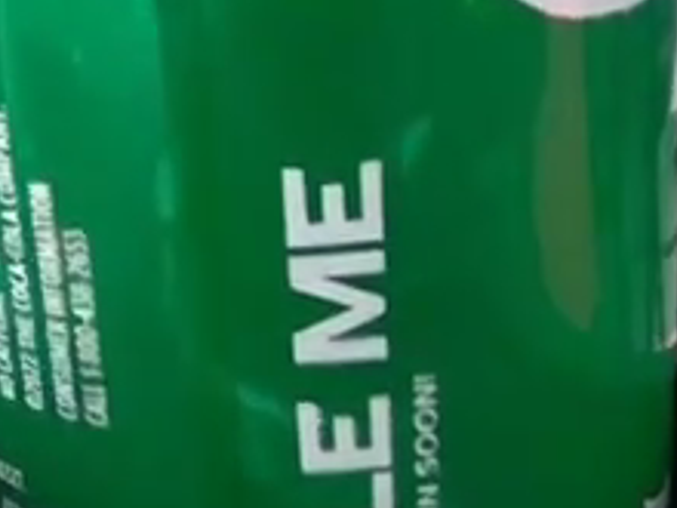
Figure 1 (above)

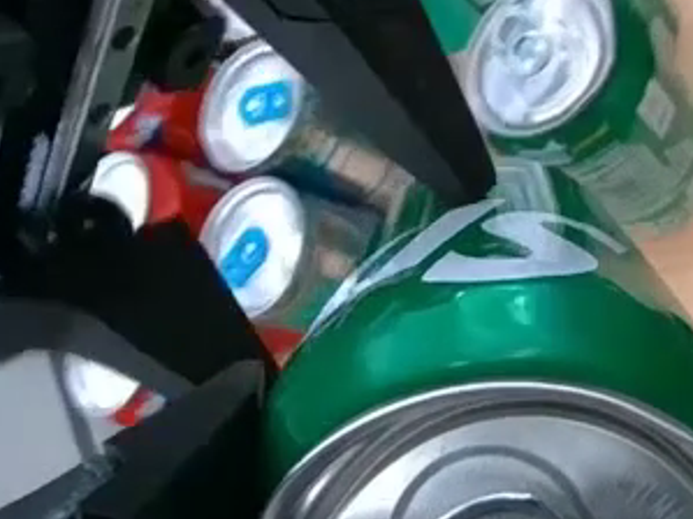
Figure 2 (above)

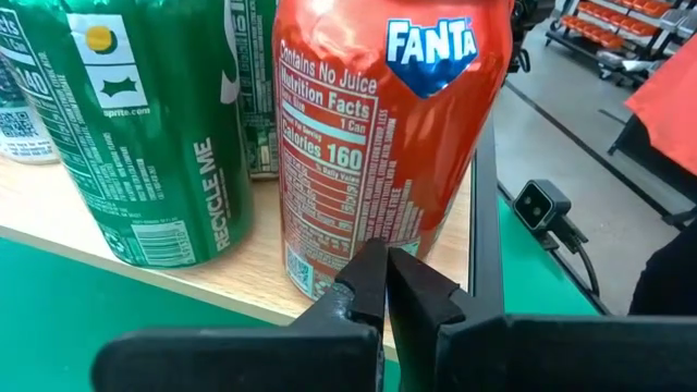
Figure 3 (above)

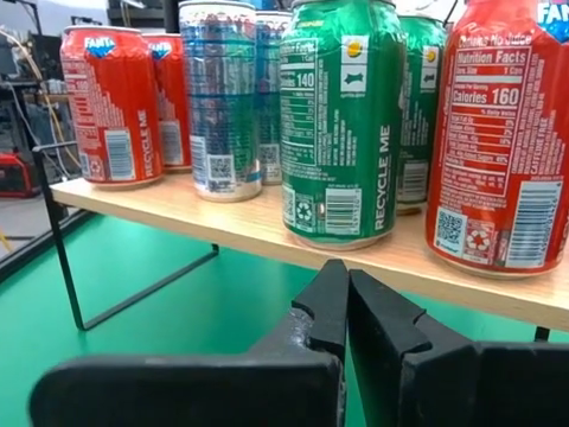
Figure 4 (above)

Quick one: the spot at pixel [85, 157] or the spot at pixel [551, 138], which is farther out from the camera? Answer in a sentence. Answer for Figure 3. I'd go with the spot at pixel [551, 138].
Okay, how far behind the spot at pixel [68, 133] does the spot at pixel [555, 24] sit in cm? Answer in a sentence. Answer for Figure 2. The gap is 5.7 centimetres.
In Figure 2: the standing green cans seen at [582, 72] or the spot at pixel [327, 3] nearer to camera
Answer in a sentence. The spot at pixel [327, 3] sits closer.
